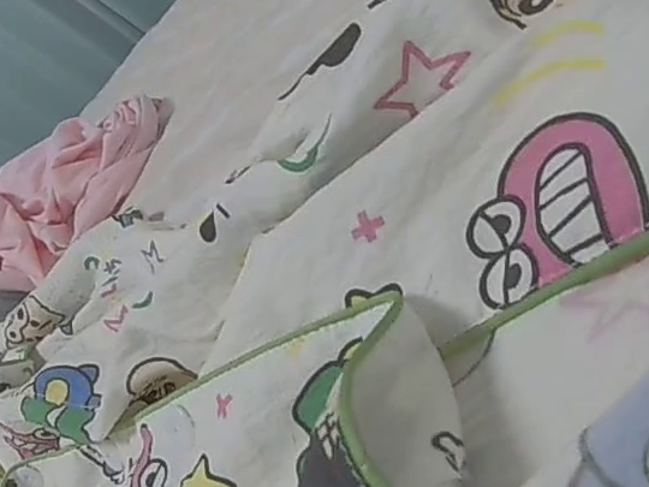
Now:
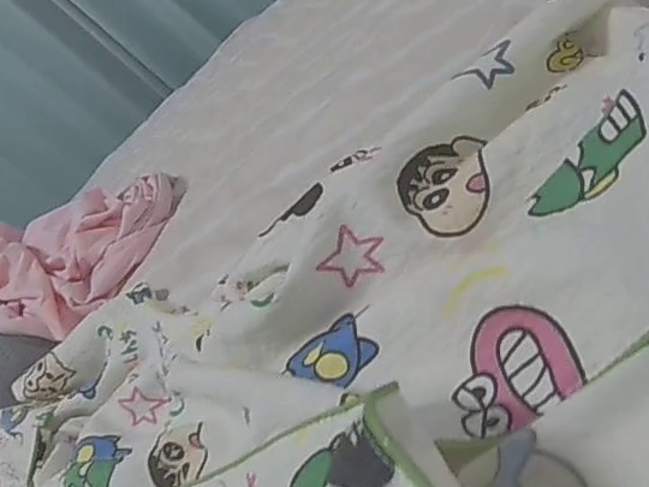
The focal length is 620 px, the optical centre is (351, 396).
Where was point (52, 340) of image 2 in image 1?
[32, 287]
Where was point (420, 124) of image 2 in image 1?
out of view
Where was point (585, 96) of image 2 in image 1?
out of view
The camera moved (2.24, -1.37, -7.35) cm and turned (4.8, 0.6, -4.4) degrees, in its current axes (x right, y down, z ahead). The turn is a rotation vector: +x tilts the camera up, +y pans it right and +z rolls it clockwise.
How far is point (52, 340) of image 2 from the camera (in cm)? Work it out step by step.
Match in image 1: (32, 287)
Lens distortion: too large to triangulate
Estimated depth: about 60.5 cm
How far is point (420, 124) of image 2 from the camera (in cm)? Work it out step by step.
Match in image 1: out of view, so can't triangulate
Estimated depth: about 21.9 cm
